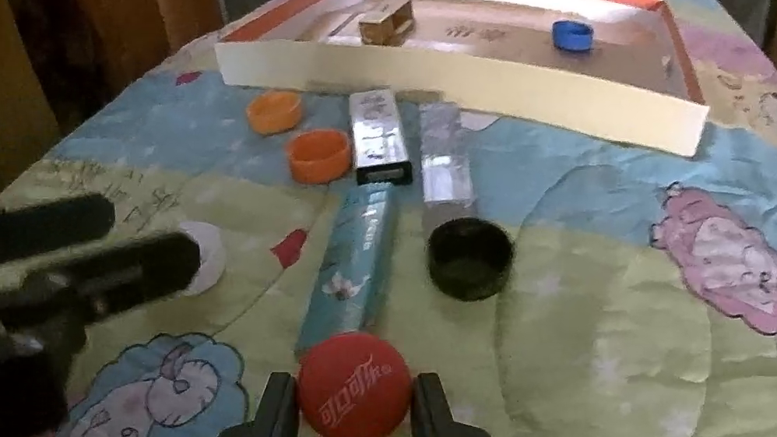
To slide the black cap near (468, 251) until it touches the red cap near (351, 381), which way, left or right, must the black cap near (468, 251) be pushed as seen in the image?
left
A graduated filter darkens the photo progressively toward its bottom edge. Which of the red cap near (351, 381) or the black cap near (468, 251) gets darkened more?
the red cap
